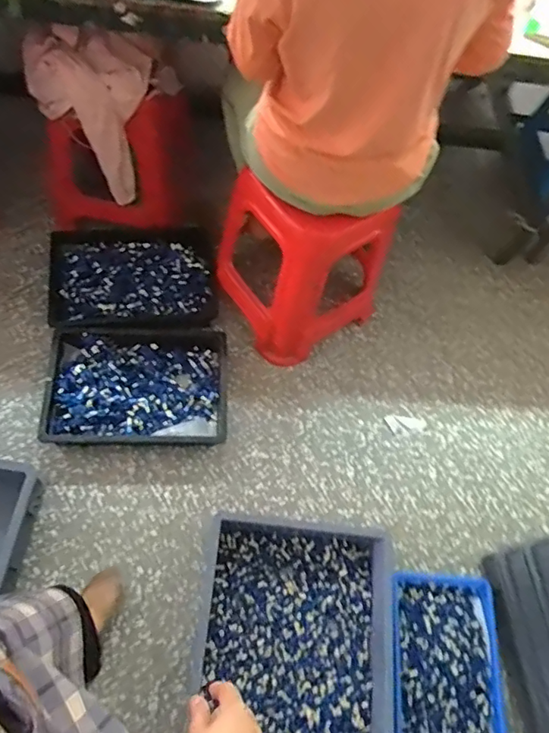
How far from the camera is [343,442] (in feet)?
4.723

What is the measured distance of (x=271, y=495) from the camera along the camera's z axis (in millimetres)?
1367

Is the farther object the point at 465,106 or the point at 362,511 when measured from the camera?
the point at 465,106

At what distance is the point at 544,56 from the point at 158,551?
1.365 m

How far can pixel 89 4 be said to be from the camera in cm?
107.8

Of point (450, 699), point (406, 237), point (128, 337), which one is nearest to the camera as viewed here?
point (450, 699)

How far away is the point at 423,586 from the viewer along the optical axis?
49.71 inches

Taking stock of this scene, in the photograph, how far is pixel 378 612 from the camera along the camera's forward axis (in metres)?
1.234

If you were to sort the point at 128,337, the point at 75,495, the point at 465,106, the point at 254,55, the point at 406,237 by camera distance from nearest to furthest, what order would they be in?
the point at 254,55 → the point at 75,495 → the point at 128,337 → the point at 406,237 → the point at 465,106

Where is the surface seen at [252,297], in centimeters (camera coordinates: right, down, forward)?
(-5.5, -17.7, 139.6)

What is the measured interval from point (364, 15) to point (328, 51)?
7.3 centimetres

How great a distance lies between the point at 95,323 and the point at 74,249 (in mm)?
240

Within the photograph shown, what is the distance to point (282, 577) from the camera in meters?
1.257

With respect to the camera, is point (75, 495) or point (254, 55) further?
point (75, 495)

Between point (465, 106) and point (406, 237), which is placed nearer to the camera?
point (406, 237)

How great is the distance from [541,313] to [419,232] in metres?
0.450

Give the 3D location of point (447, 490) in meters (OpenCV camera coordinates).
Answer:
(0.446, 0.321, 1.416)

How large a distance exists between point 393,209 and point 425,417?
575 mm

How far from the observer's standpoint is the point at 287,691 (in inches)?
45.29

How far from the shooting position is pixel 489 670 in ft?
3.939

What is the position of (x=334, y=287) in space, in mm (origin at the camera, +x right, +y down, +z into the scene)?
(182, -237, 1657)

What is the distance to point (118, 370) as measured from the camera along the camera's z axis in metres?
1.398

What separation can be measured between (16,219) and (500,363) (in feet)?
4.820
